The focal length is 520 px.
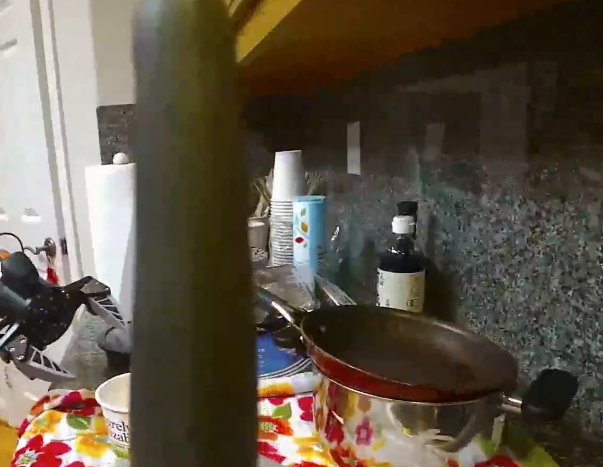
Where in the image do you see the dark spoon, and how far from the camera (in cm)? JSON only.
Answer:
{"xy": [186, 230], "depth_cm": 8.4}

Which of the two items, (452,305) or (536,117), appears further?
(452,305)

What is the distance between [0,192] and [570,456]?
193.5 cm

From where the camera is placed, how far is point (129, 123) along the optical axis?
1.484 meters

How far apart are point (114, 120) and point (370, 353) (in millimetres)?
1202

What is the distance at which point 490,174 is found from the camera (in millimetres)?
729

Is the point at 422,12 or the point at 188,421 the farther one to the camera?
the point at 422,12

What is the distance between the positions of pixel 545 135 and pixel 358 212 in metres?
0.589

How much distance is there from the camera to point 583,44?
554 millimetres

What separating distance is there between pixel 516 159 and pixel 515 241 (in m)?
0.101

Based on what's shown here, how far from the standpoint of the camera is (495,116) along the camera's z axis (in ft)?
2.343

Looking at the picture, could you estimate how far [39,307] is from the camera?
54.1 cm

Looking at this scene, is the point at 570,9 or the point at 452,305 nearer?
the point at 570,9

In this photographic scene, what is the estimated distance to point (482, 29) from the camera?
2.370 ft

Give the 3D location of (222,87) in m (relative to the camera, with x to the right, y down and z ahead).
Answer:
(-0.013, -0.026, 0.093)

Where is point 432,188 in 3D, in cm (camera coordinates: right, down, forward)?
(21.3, -7.4, 87.9)

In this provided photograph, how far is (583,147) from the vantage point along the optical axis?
1.858 ft

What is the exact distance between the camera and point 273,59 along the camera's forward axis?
0.906m
